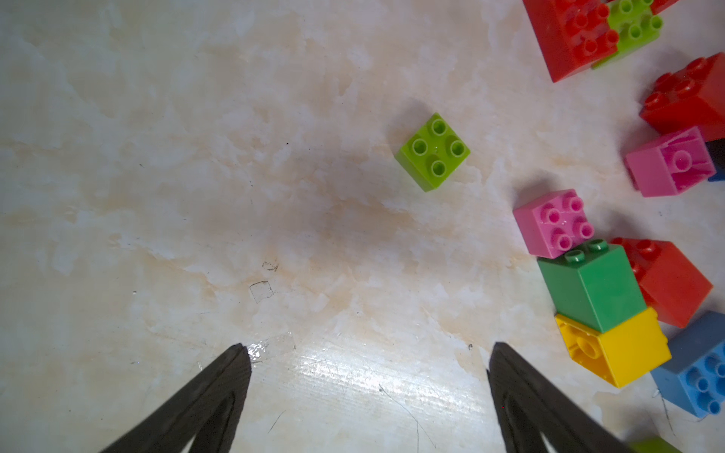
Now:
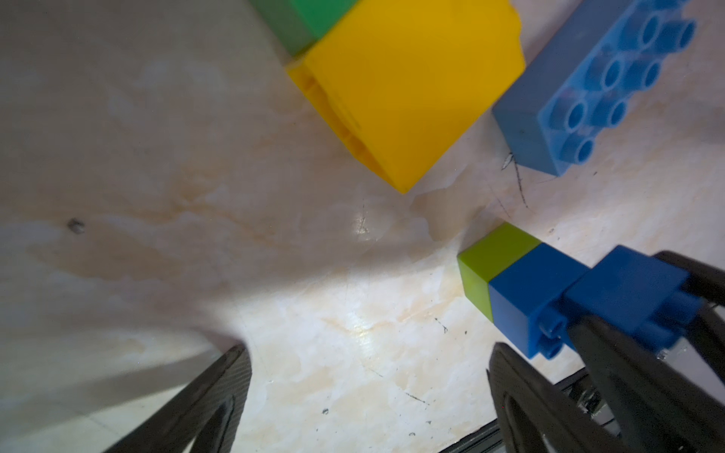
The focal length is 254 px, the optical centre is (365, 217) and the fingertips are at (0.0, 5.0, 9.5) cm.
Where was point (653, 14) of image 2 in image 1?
out of view
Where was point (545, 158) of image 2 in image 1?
[686, 401]
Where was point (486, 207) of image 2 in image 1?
[641, 420]
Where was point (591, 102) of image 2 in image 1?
[712, 379]
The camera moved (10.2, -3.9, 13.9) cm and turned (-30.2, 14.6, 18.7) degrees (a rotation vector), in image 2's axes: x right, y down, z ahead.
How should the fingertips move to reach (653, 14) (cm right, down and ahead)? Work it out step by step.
Same point in image 1: out of view, so can't triangulate
Depth ~ 8.0 cm
Right of the camera ~ 9.1 cm
Down from the camera ~ -6.0 cm
From the fingertips = (right, down, depth) - fingertips = (9.1, -6.0, 8.0) - (0.0, 5.0, 9.5) = (9.1, -11.0, -1.5) cm
Between the fingers? no
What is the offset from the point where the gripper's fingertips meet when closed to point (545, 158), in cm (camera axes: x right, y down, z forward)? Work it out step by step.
Same point in image 1: (686, 401)
Lens distortion: small
Corrected for the turn = (686, 401) rotated by (30.2, -14.6, -18.7) degrees = (547, 159)
Disparity in x = 547 - 545 = 2 px, too small to triangulate
Depth ~ 9.8 cm
Right of the camera ~ 7.0 cm
Down from the camera ~ -2.1 cm
From the fingertips = (right, down, depth) - fingertips = (7.0, -2.1, 9.8) - (0.0, 5.0, 9.5) = (7.0, -7.1, 0.3) cm
Between the fingers? no
